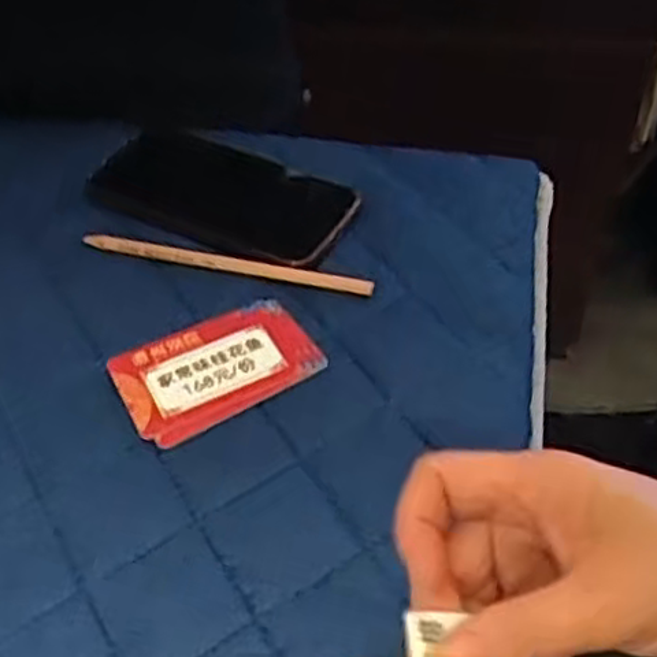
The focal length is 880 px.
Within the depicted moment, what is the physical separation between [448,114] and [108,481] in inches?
38.58

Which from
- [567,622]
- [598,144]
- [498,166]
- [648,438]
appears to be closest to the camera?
[567,622]

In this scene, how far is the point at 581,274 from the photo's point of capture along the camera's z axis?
1.564 metres

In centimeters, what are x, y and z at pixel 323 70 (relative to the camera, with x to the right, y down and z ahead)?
(-0.6, -32.7, 113.7)

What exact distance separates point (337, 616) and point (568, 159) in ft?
3.805

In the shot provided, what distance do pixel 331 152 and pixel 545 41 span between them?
27.26 inches

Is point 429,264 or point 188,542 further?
point 429,264

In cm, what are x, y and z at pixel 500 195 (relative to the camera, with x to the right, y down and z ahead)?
(10.3, -8.0, 53.6)

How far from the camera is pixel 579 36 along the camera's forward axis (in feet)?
3.712

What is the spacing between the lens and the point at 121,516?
0.369 metres

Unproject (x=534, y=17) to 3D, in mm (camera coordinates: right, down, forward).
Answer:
(251, -380, 1100)

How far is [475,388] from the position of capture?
0.419m

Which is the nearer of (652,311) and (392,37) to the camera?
(392,37)

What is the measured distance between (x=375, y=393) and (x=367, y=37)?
0.785 metres

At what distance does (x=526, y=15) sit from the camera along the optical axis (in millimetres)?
1095

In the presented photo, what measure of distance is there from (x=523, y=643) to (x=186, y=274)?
28.5 centimetres

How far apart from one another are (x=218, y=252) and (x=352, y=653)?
0.800ft

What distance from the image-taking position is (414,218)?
50.8cm

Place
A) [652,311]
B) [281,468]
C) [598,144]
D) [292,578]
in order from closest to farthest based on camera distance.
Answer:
[292,578], [281,468], [598,144], [652,311]

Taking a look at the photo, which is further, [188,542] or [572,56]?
[572,56]

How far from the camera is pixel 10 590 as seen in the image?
35.0 cm

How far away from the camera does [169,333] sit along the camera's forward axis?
44.9 cm

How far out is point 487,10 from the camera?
1.095m
